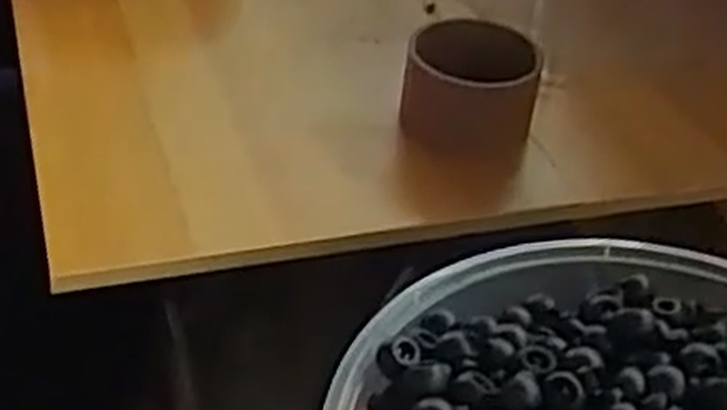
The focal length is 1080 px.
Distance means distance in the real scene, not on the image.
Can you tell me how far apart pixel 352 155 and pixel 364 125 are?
0.071ft

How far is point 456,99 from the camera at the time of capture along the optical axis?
0.66 m

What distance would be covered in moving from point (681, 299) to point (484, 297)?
8.0cm

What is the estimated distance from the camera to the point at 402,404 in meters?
0.37

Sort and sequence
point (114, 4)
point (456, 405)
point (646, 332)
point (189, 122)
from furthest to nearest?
1. point (114, 4)
2. point (189, 122)
3. point (646, 332)
4. point (456, 405)

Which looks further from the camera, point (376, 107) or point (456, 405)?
point (376, 107)

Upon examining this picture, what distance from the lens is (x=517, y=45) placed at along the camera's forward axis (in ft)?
2.22

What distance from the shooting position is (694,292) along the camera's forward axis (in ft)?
1.47

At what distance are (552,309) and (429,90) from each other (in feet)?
0.81

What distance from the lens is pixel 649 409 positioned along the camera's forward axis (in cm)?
37.2

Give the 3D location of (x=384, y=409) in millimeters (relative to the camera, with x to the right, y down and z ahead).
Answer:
(7, 70, 376)

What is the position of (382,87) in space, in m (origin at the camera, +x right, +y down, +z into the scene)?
(0.013, -0.079, 0.719)

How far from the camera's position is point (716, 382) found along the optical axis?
38.3 centimetres

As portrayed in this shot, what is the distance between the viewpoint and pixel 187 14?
0.83 m

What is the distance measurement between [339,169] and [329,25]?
0.487 ft

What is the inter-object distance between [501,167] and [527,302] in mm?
248

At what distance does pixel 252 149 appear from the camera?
716mm

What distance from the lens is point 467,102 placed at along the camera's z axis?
2.167 ft

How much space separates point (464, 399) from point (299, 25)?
0.49 m

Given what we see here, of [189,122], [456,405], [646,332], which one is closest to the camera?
[456,405]

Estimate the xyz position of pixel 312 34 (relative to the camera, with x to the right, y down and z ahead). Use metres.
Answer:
(-0.038, -0.128, 0.802)

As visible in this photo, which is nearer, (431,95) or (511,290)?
(511,290)

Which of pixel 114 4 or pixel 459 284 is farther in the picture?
pixel 114 4
